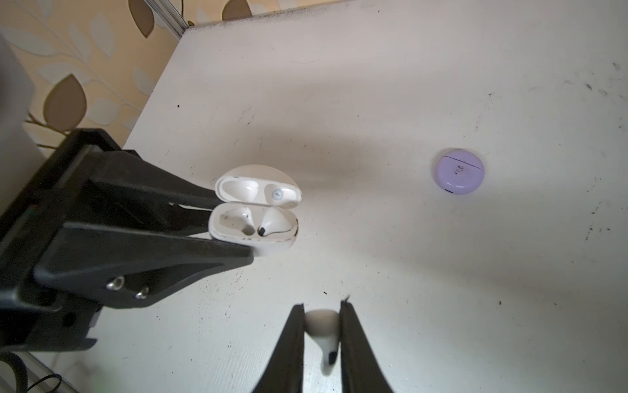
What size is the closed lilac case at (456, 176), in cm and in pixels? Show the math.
Real span ≈ 4.9 cm
Endpoints: (450, 192), (468, 151)
Span in the image = √((468 − 450)² + (192 − 151)²) = 45 px
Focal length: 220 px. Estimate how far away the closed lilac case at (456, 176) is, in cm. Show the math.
Distance = focal length × real span / span in the image = 220 × 4.9 / 45 = 24.0 cm
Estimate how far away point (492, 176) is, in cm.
25.5
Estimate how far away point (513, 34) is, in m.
0.31
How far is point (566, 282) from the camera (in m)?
0.21
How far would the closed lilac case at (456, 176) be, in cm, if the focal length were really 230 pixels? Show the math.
Distance = focal length × real span / span in the image = 230 × 4.9 / 45 = 25.0 cm
